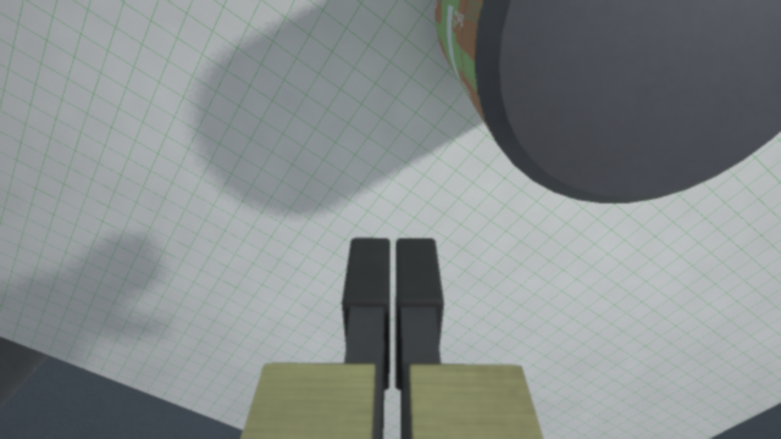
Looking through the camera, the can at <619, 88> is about 81 mm away.
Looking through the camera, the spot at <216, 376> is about 296 mm away.
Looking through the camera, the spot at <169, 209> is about 224 mm away.
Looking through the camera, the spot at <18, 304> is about 262 mm away.
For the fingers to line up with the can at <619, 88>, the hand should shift 45 mm right.
